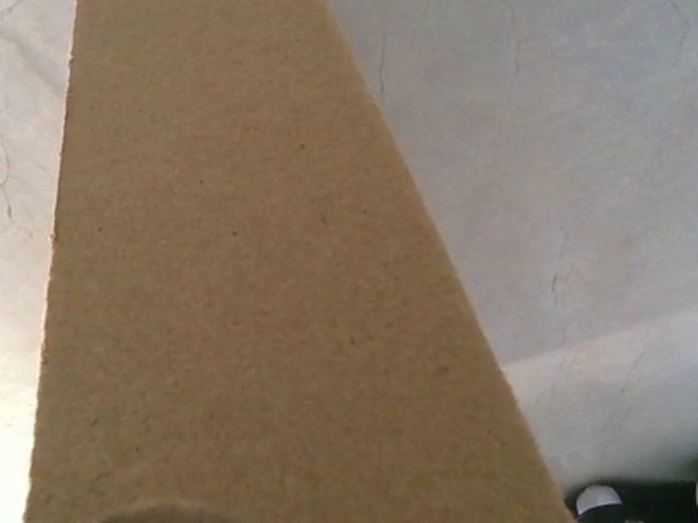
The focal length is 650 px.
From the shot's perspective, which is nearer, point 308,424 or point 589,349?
point 308,424

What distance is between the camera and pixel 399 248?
0.237 feet

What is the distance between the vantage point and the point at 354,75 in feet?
0.31

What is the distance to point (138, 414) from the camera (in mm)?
59

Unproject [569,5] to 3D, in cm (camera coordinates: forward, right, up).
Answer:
(16.5, 5.2, 6.1)

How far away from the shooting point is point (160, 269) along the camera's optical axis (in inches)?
2.81

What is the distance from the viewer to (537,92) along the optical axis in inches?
7.12

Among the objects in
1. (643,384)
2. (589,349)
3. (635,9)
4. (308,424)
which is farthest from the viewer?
(643,384)

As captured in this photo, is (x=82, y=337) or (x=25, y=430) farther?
(x=25, y=430)

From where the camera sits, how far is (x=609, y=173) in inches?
8.00

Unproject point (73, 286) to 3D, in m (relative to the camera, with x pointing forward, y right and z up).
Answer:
(0.071, -0.031, -0.003)

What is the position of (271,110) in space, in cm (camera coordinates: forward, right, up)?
(9.0, -1.1, 2.0)

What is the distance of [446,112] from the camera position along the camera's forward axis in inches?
7.17

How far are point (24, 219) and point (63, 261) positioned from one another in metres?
0.13

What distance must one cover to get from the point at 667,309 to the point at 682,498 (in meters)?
0.16

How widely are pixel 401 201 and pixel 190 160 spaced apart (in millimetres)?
28

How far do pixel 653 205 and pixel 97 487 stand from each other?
20.1 cm

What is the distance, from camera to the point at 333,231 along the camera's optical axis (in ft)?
0.24

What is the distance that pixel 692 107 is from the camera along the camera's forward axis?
19.0 cm

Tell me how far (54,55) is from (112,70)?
70mm

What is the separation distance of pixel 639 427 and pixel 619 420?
0.044 feet

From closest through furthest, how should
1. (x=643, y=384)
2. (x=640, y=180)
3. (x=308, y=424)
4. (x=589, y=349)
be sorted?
(x=308, y=424) → (x=640, y=180) → (x=589, y=349) → (x=643, y=384)
